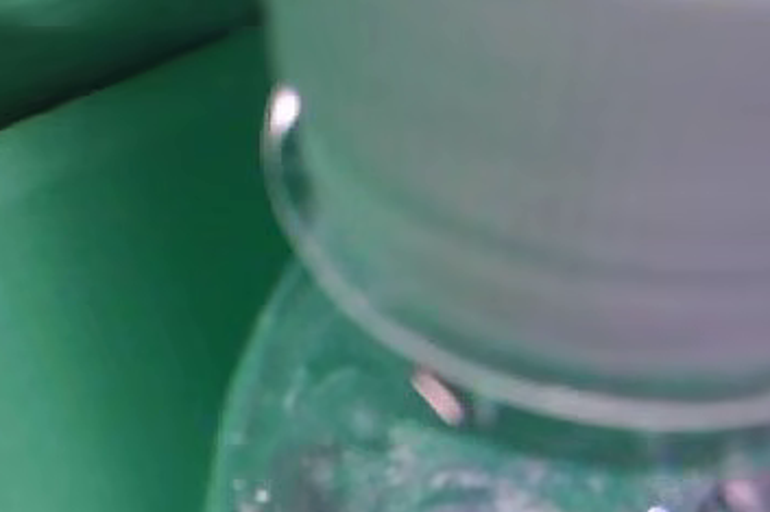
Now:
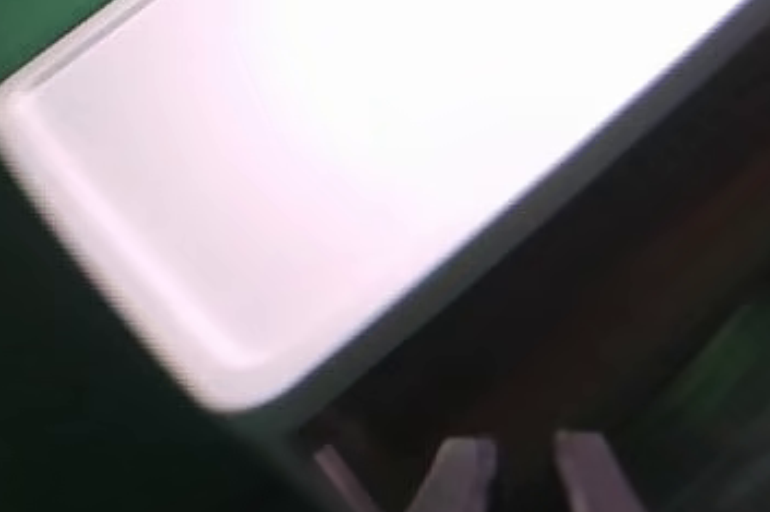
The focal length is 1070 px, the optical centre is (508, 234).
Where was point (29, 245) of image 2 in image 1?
out of view
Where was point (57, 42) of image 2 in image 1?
out of view
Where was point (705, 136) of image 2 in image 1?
out of view
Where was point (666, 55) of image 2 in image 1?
out of view
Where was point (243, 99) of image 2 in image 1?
out of view
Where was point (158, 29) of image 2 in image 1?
out of view
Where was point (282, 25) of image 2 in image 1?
out of view
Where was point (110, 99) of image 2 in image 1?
out of view
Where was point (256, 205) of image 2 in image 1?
out of view
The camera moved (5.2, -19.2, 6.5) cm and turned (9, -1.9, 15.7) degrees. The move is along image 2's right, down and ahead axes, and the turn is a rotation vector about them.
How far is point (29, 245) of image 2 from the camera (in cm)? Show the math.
Match in image 1: out of view, so can't triangulate
Depth ≈ 45.4 cm
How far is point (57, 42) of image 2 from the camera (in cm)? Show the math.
Match in image 1: out of view, so can't triangulate
Depth ≈ 42.1 cm
